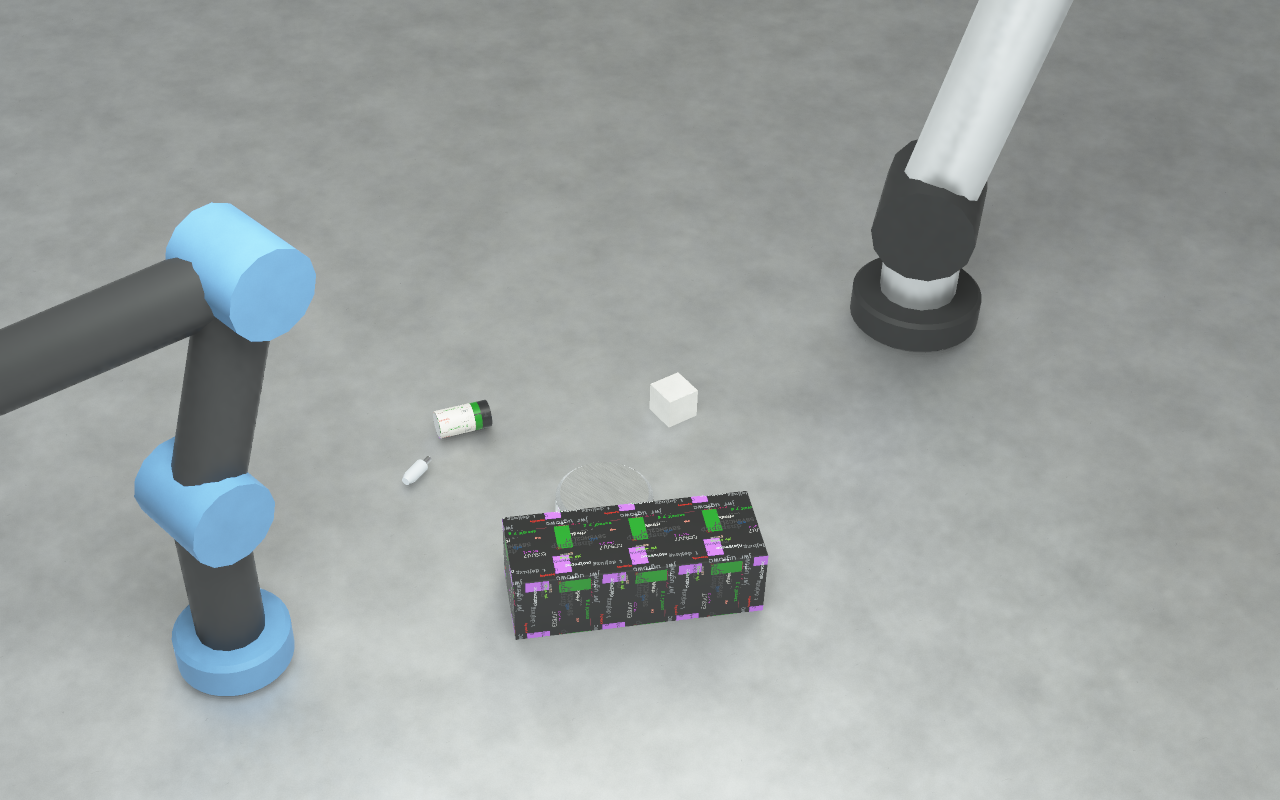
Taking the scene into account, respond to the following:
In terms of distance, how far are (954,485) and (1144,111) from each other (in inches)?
29.50

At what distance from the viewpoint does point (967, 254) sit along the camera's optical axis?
155.6 cm

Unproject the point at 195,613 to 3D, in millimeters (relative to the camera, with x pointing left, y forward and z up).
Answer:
(341, 1258, -164)

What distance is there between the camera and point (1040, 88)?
2043mm

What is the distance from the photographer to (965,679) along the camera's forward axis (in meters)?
1.316

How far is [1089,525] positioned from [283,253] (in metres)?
0.759

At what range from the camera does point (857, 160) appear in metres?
1.906

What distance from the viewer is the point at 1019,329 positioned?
65.64 inches

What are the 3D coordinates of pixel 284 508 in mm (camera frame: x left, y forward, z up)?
(314, 1448, -96)

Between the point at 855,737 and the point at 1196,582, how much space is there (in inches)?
13.89

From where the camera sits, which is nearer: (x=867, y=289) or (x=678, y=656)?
(x=678, y=656)

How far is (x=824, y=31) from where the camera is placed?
214.4 cm

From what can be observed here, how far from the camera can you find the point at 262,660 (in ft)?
4.179

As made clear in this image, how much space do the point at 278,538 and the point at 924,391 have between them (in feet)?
2.053

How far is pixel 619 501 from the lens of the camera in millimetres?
1413

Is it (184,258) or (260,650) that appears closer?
(184,258)
